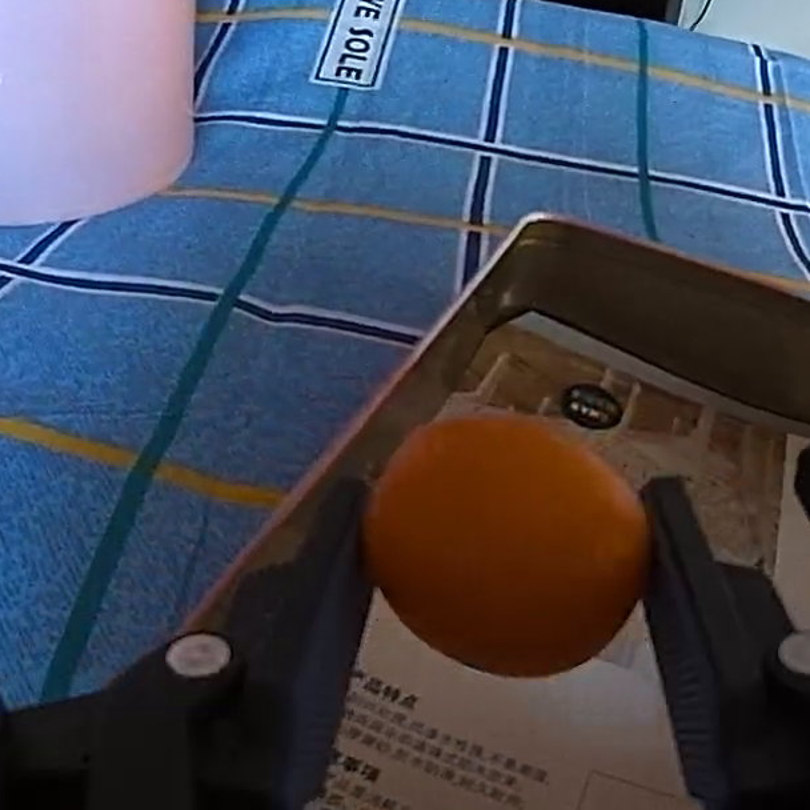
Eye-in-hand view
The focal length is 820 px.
At what distance from the camera does the orange fruit located at (509, 546) appear?
Around 9.7 centimeters.
Determine the physical width of the orange fruit located at (509, 546).
It's about 3.8 centimeters across.
